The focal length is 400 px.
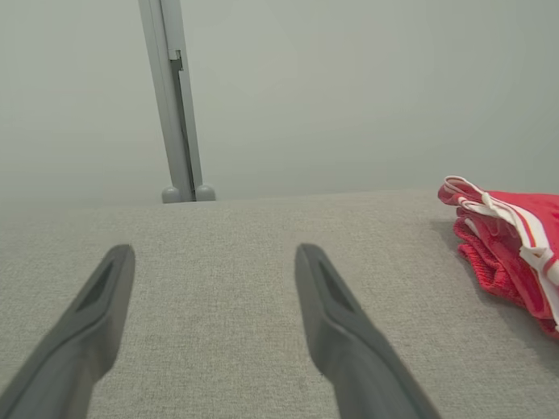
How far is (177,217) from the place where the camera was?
1.447 ft

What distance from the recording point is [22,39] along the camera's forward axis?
64.3 centimetres

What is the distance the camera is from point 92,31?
65.3cm

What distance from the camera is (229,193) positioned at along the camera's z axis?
2.681 ft

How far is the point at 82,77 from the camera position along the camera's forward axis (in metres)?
0.69

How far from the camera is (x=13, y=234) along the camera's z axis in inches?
16.26

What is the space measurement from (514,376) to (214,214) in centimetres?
30.1

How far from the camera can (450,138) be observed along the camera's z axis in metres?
0.79

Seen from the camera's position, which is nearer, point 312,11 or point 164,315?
point 164,315

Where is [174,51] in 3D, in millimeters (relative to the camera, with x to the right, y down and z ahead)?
(-185, -279, 683)

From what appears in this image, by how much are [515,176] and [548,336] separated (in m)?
0.62

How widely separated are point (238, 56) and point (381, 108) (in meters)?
0.27

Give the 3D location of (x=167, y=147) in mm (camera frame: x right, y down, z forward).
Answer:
(-223, -125, 766)

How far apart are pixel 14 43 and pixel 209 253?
60.0cm

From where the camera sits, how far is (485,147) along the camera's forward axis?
80.4 cm

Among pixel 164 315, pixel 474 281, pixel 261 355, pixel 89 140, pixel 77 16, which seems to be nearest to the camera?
pixel 261 355

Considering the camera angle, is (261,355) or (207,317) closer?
(261,355)

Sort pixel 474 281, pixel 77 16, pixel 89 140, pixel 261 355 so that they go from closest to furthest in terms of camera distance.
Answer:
pixel 261 355, pixel 474 281, pixel 77 16, pixel 89 140

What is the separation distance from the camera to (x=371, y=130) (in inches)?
30.41

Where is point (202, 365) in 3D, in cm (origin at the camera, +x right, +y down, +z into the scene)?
(-5.2, 10.4, 25.8)

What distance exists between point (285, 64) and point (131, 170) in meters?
0.36

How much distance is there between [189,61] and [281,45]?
0.16m
